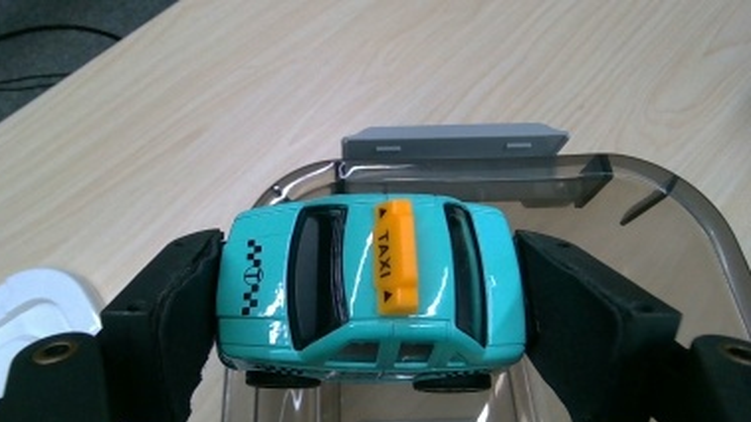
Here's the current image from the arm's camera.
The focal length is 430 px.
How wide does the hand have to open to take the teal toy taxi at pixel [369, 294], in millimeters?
Just about 38 mm.
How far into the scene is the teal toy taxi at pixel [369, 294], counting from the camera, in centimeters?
I'd estimate 8.0 cm.
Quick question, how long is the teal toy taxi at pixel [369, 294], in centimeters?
Maybe 6.1 cm.
